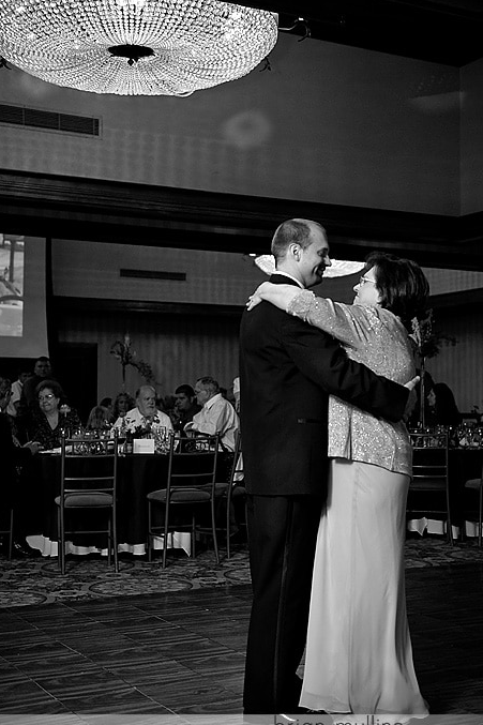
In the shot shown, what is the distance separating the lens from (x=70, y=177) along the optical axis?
8.71 metres

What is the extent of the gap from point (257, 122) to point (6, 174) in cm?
269

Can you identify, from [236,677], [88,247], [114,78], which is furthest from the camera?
[88,247]

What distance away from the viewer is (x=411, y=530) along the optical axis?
8855mm

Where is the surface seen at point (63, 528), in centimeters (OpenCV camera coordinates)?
(-131, 123, 688)

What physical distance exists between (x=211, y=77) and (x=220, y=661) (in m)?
3.90

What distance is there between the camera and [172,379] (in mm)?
16697

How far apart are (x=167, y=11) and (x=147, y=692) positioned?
3594 mm

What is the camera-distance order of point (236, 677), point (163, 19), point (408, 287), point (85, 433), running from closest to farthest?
point (408, 287) < point (236, 677) < point (163, 19) < point (85, 433)

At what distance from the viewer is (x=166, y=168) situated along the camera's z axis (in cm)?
920

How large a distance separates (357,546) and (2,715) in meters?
1.50

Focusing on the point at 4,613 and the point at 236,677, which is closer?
the point at 236,677

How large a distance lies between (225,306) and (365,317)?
1311 cm

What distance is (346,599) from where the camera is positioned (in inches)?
124

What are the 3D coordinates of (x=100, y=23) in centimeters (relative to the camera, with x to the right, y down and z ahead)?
(-80, -192, 528)

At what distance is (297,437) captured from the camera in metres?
3.13

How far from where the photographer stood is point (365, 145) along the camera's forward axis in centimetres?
1020

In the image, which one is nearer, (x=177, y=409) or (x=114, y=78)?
(x=114, y=78)

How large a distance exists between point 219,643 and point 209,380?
4.62 meters

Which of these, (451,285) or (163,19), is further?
(451,285)

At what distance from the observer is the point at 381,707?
317 centimetres

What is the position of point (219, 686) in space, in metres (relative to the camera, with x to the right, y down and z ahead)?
(-0.09, 1.35, 3.86)

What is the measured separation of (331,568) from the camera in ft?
10.4
